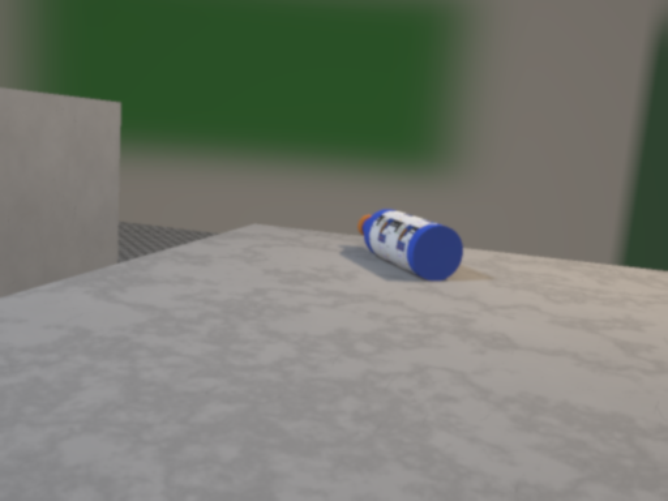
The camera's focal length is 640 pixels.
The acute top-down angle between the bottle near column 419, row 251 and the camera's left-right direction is 70 degrees.
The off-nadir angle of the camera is 80 degrees.
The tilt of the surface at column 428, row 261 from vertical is 0 degrees.
